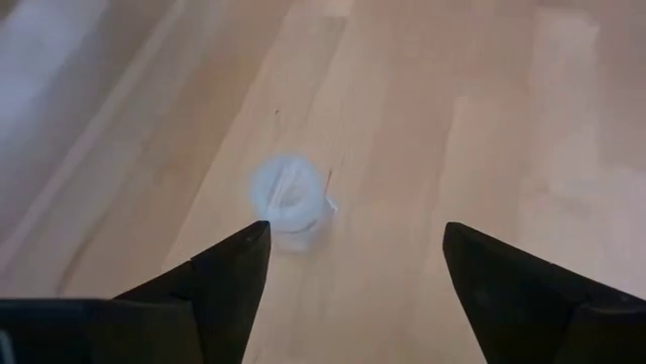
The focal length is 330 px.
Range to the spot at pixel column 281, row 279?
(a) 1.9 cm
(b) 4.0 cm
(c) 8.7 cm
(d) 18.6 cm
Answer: (d) 18.6 cm
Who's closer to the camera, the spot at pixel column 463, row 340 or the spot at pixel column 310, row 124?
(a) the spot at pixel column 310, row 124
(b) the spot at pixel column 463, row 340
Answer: (b) the spot at pixel column 463, row 340
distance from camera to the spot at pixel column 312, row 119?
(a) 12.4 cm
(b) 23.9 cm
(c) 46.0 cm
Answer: (b) 23.9 cm
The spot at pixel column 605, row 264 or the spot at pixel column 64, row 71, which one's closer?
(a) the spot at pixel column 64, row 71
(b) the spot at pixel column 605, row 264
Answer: (b) the spot at pixel column 605, row 264
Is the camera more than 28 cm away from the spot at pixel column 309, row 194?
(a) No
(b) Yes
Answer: (a) No
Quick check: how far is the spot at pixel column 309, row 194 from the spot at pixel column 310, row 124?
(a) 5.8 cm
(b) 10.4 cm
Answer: (b) 10.4 cm
